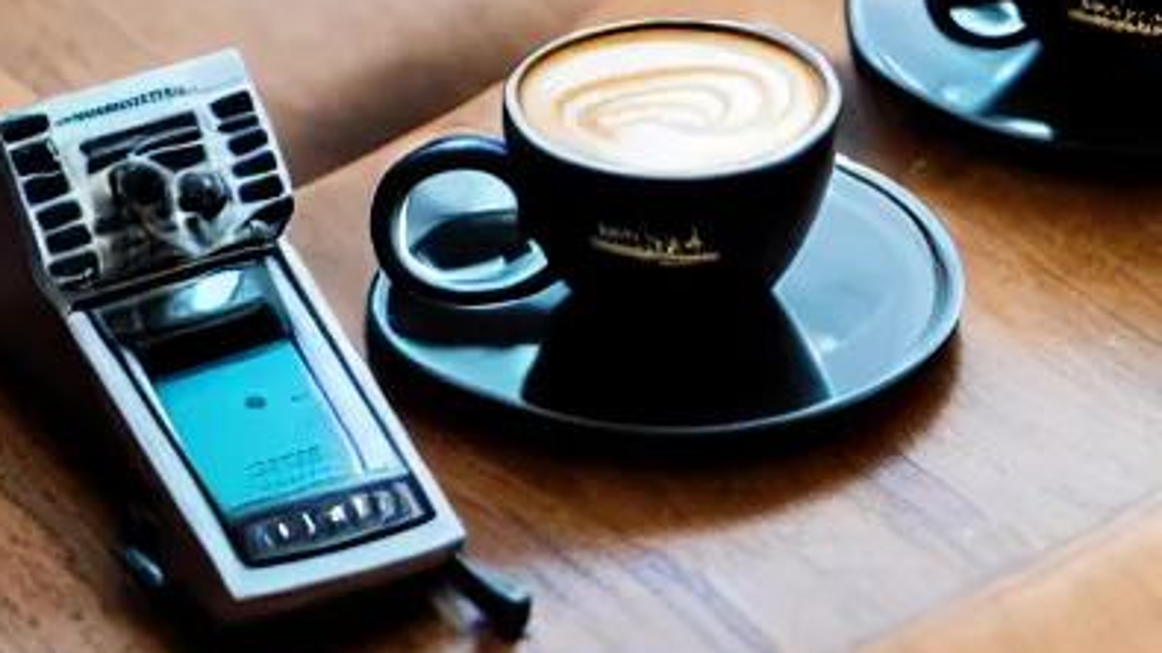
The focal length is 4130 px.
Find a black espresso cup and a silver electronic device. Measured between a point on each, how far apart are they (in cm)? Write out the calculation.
Black espresso cup: at (636, 169), depth ≈ 98.2 cm
Silver electronic device: at (198, 345), depth ≈ 99.9 cm
Difference in the image plane ≈ 11.4 cm
Depth difference = 99.9 − 98.2 = 1.7 cm
Straight-line distance = √(difference in the image plane² + depth difference²) = √(11.4² + 1.7²) = 11.5 cm
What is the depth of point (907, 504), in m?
0.97
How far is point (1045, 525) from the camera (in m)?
0.96
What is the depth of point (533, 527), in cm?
97.2
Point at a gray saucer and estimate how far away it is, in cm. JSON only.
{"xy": [669, 354], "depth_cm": 100.6}
